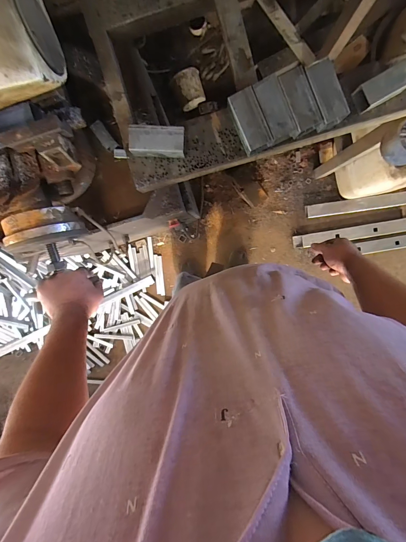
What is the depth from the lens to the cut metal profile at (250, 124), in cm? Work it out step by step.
Opposite edges: (237, 91), (261, 150)
Real size parallel to the image plane ≈ 11.5 cm
Apparent size = √((261 - 237)² + (150 - 91)²) = 64 px
Focal length ≈ 290 px
Distance from the camera = focal length × real size / apparent size = 290 × 11.5 / 64 = 52.1 cm
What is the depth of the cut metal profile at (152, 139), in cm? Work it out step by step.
Opposite edges: (128, 140), (184, 142)
Real size parallel to the image plane ≈ 10.5 cm
Apparent size = √((184 - 128)² + (142 - 140)²) = 56 px
Distance from the camera = focal length × real size / apparent size = 290 × 10.5 / 56 = 54.4 cm
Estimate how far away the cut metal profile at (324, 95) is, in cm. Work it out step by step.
Opposite edges: (313, 63), (335, 126)
Real size parallel to the image plane ≈ 11.9 cm
Apparent size = √((335 - 313)² + (126 - 63)²) = 67 px
Distance from the camera = focal length × real size / apparent size = 290 × 11.9 / 67 = 51.5 cm
